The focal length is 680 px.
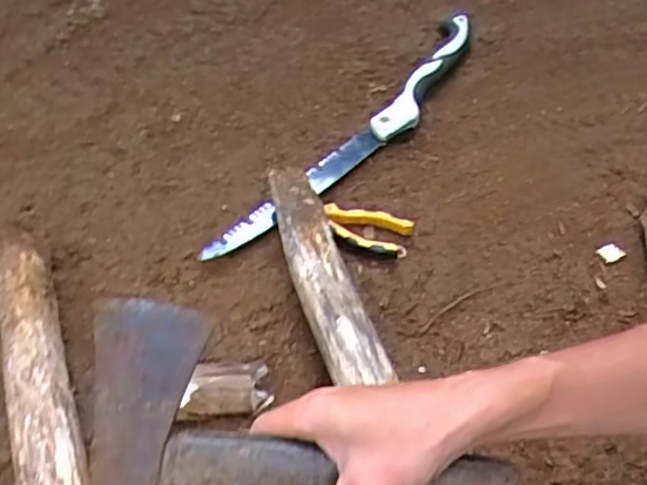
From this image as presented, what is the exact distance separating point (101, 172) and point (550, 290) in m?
0.534

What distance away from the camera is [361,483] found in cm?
37.0

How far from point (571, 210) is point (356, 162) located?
0.838 ft

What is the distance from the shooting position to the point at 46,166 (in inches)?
32.32

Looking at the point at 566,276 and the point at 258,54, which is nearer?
the point at 566,276

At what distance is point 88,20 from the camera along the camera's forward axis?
3.518 ft

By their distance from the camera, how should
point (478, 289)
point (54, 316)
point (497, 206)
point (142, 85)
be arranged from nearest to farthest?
point (54, 316), point (478, 289), point (497, 206), point (142, 85)

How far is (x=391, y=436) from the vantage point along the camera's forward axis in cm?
37.2

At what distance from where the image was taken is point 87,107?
0.911 m

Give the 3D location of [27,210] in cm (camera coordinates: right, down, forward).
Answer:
(-33.3, -3.6, 78.0)

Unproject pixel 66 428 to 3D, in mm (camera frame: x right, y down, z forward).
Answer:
(-201, 145, 538)

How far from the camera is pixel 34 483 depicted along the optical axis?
506mm

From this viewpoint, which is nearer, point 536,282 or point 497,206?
point 536,282

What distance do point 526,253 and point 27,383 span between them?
1.639 ft

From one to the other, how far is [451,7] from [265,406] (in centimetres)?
73.7

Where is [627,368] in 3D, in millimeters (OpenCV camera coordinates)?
(183, 76, 400)

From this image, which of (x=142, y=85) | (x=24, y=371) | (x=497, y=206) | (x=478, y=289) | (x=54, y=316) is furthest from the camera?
(x=142, y=85)

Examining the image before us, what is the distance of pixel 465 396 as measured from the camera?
381mm

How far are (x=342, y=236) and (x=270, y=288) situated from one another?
96mm

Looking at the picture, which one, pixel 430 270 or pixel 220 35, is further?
pixel 220 35

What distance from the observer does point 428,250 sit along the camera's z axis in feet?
2.385

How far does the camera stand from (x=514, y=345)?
654 mm

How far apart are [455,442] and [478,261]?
36.7 centimetres
